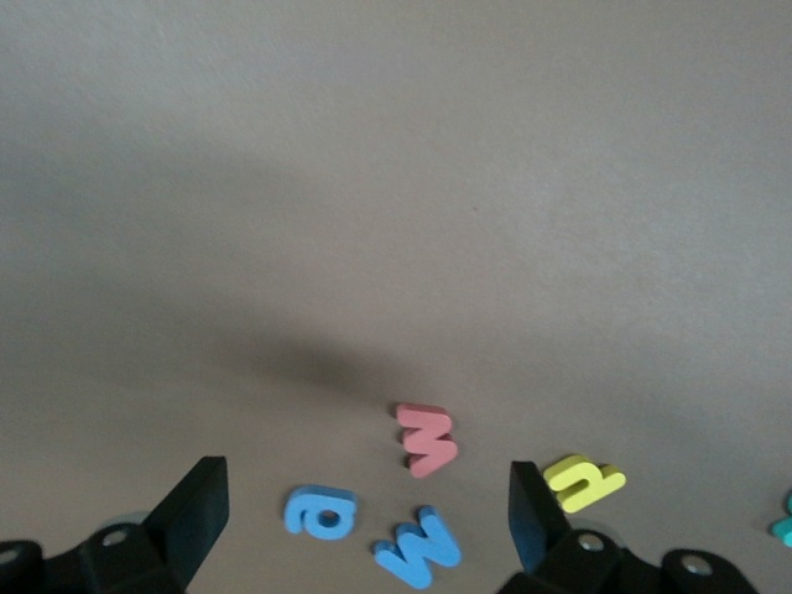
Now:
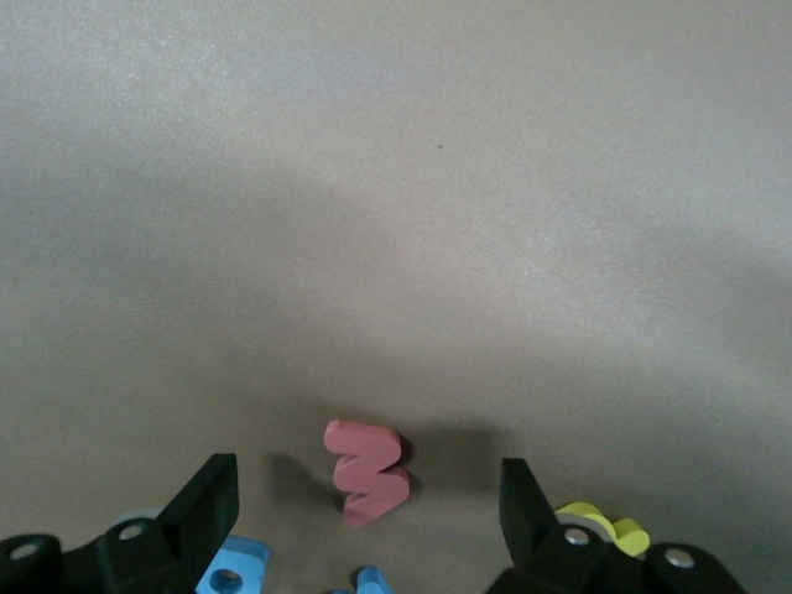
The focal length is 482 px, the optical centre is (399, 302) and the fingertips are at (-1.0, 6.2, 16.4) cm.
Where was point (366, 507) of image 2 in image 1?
[426, 464]
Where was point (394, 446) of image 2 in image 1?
[446, 420]
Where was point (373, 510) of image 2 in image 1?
[430, 465]
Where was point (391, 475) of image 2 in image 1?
[444, 441]
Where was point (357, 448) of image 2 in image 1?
[420, 423]
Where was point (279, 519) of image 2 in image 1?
[362, 473]
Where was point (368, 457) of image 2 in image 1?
[428, 428]
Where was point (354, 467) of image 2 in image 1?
[418, 436]
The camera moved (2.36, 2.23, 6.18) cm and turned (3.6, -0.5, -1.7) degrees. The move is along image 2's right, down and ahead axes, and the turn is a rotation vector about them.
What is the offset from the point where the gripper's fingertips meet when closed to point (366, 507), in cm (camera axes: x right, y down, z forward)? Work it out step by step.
Match in image 1: (426, 464)
Lens distortion: small
Without the rotation = (426, 464) rotated by (-3.6, 0.5, 1.7) degrees = (426, 499)
Shift in x = 426 − 366 = 60 px
Pixels from centre = 426 − 399 = 27 px
Depth = (focal length × move right − pixels from centre × move ahead) / shift = (482 × 2.36 − 27 × 6.18) / 60 = (1137.52 − 166.86) / 60 = 970.66 / 60 = 16.2 cm
Right of the camera = (x − centre x) × depth / focal length = (366 − 399) × 16.2 / 482 = -1.1 cm
Down from the camera = (y − centre y) × depth / focal length = (507 − 302) × 16.2 / 482 = 6.9 cm
Offset = (right, down, depth) − fingertips = (-1.1, 6.9, 16.2) − (-1.0, 6.2, 16.4) = (-0.1, 0.7, -0.2) cm
Would closing now pinch that exact spot? yes
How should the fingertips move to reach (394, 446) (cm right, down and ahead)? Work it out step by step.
Match in image 1: (446, 420)
Lens distortion: small
Without the rotation = (446, 420) rotated by (-3.6, 0.5, 1.7) degrees = (447, 454)
Shift in x = 447 − 394 = 53 px
Pixels from centre = 447 − 399 = 48 px
Depth = (focal length × move right − pixels from centre × move ahead) / shift = (482 × 2.36 − 48 × 6.18) / 53 = (1137.52 − 296.64) / 53 = 840.88 / 53 = 15.9 cm
Right of the camera = (x − centre x) × depth / focal length = (394 − 399) × 15.9 / 482 = -0.2 cm
Down from the camera = (y − centre y) × depth / focal length = (446 − 302) × 15.9 / 482 = 4.8 cm
Offset = (right, down, depth) − fingertips = (-0.2, 4.8, 15.9) − (-1.0, 6.2, 16.4) = (0.8, -1.4, -0.5) cm
Would closing now pinch that exact spot? maybe
